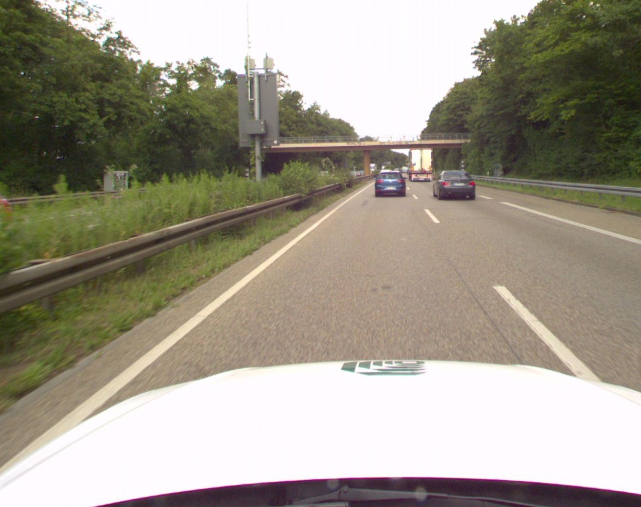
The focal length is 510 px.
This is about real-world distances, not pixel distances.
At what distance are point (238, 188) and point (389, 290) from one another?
7.21 metres

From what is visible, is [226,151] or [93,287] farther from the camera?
[226,151]

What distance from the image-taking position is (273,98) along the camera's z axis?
1646 centimetres

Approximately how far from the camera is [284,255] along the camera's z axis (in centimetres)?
936

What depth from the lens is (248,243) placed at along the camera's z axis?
34.0 feet

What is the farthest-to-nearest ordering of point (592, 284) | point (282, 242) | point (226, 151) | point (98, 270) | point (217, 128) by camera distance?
point (226, 151) > point (217, 128) > point (282, 242) > point (592, 284) > point (98, 270)

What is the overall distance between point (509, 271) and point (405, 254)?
2164 mm

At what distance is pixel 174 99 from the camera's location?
138 ft

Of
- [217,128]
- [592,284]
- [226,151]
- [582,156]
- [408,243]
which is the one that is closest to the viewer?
[592,284]

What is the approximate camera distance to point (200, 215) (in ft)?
33.8

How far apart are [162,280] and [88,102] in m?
25.9

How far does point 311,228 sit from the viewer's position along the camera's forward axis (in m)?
13.7

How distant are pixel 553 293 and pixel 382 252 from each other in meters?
3.82

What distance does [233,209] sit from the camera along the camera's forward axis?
11.3 metres

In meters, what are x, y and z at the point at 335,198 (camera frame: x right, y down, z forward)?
(0.90, -2.88, 26.55)

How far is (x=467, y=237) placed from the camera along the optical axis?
36.5 feet

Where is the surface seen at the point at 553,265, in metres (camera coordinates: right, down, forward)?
(3.64, 0.20, 7.70)

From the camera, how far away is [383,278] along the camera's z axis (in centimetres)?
728

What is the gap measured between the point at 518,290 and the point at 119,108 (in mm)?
31593

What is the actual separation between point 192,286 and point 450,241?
5.67 m

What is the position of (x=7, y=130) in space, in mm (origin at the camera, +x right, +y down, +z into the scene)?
(-17664, -7062, 30440)

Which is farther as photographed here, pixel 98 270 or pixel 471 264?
pixel 471 264

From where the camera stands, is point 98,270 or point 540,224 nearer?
point 98,270
